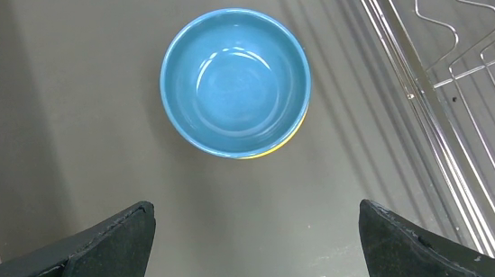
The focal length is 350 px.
Q: lateral offset of the blue bowl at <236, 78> from the end effector's fingertips.
Answer:
1.7cm left
Quick one: lateral offset from the jaws to the dish rack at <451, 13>?
Answer:
18.8cm right
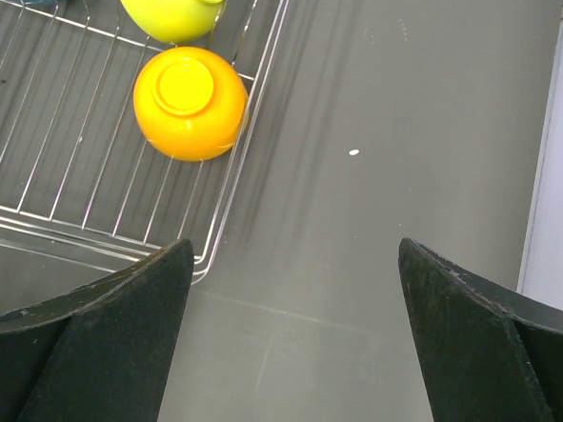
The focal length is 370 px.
Q: lateral offset of the yellow-green bowl at <172, 0> from the end effector's fingertips.
Answer:
10.9cm left
Quick one: lateral offset from the jaws to the rack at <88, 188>?
Answer:
21.7cm left
